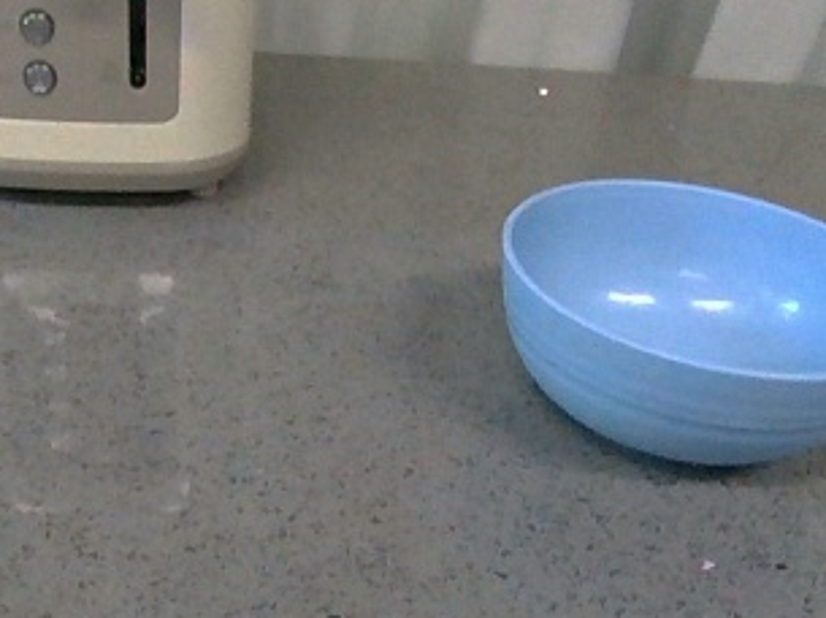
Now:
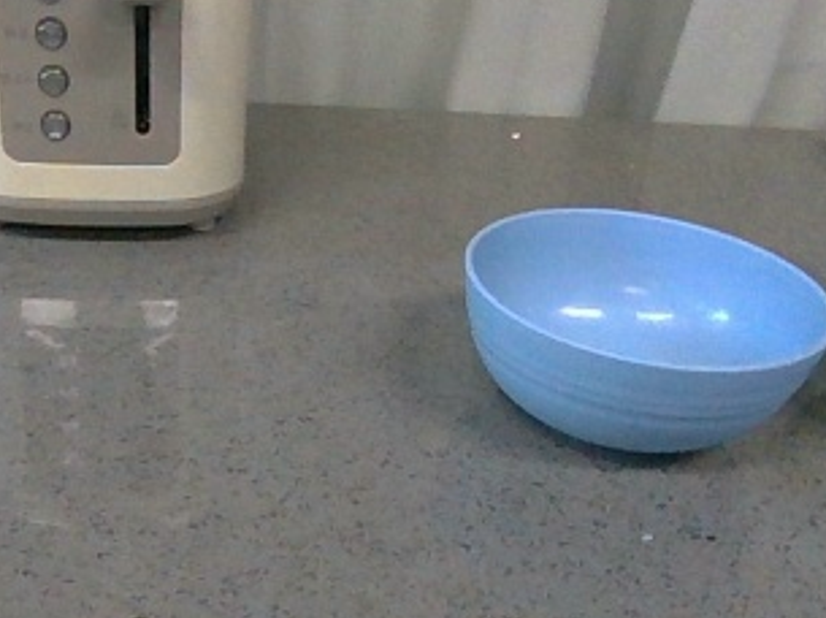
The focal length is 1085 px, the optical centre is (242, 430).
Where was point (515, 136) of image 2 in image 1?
[544, 93]
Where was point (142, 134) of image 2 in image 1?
[137, 88]
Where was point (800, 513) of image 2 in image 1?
out of view
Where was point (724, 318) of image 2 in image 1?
[793, 308]
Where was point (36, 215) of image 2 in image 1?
[19, 178]
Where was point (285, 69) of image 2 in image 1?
[295, 14]
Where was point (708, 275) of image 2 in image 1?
[773, 257]
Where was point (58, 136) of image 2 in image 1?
[42, 90]
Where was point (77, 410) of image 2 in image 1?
[59, 406]
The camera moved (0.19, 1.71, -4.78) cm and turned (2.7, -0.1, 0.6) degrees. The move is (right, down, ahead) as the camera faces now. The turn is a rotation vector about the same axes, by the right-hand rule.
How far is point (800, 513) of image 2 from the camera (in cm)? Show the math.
Same point in image 1: out of view, so can't triangulate
Depth ≈ 37.5 cm
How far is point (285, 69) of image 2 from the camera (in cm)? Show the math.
Same point in image 1: (295, 14)
Lens distortion: small
With the camera's turn undone = (295, 14) rotated by (-2.7, 0.1, -0.6) degrees = (292, 71)
Parallax in x = 292 − 285 = 7 px, too small to triangulate
Depth ≈ 75.6 cm
